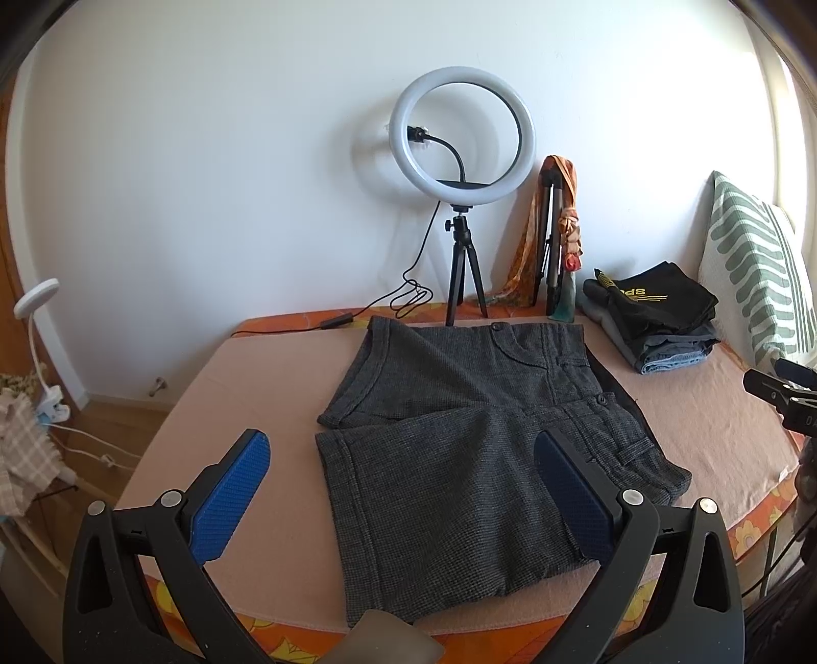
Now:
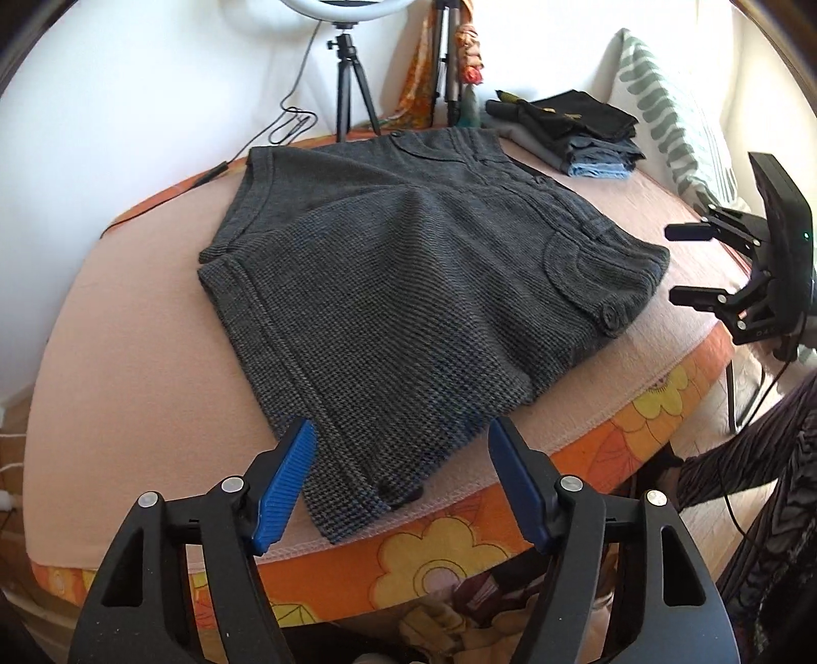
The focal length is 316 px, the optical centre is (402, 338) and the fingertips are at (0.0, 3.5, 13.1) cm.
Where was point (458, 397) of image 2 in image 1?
[448, 585]
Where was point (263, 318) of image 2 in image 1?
[355, 494]
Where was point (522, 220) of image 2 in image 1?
[566, 447]
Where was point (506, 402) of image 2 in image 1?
[474, 596]
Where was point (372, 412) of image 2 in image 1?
[402, 575]
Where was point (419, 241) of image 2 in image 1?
[473, 468]
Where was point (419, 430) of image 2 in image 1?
[420, 596]
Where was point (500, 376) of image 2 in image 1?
[477, 581]
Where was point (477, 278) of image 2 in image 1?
[506, 502]
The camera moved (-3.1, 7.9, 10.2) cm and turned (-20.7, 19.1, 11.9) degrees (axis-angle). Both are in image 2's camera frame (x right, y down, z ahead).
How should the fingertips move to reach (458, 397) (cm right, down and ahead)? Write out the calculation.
In image 1: (448, 585)
Lens distortion: too large to triangulate
Depth by eye ≈ 13.8 cm
Right of the camera = (x - centre x) · depth / focal length = (458 - 402) · 13.8 / 316 = 2.4 cm
Down from the camera = (y - centre y) · depth / focal length = (397 - 338) · 13.8 / 316 = 2.6 cm
Offset = (right, down, depth) - fingertips = (2.4, 2.6, 13.8) - (0.0, 3.5, 13.1) = (2.4, -0.9, 0.7) cm
Between the fingers? maybe
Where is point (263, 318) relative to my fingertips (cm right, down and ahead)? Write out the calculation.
In image 1: (355, 494)
Lens distortion: too large to triangulate
Depth by eye ≈ 19.5 cm
Right of the camera ≈ -9.2 cm
Down from the camera ≈ -1.3 cm
Offset = (right, down, depth) - fingertips = (-9.2, -1.3, 19.5) - (0.0, 3.5, 13.1) = (-9.2, -4.8, 6.4) cm
Between the fingers? no
